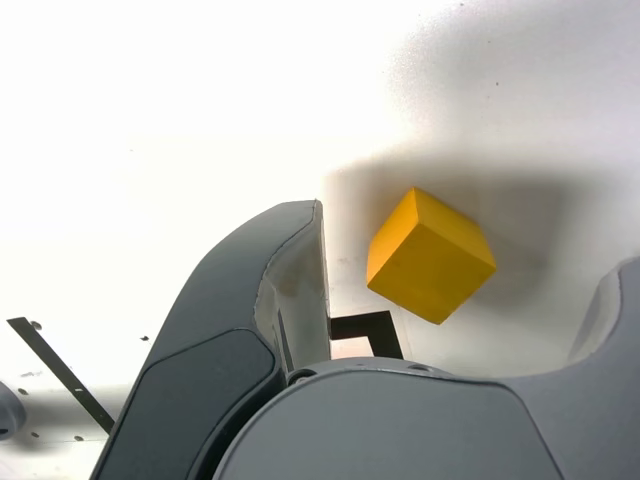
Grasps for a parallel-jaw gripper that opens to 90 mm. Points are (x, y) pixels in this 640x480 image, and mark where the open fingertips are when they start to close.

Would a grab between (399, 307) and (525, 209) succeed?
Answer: Yes

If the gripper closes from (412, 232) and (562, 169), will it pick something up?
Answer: No

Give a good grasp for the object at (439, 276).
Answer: [[382, 299], [477, 172]]

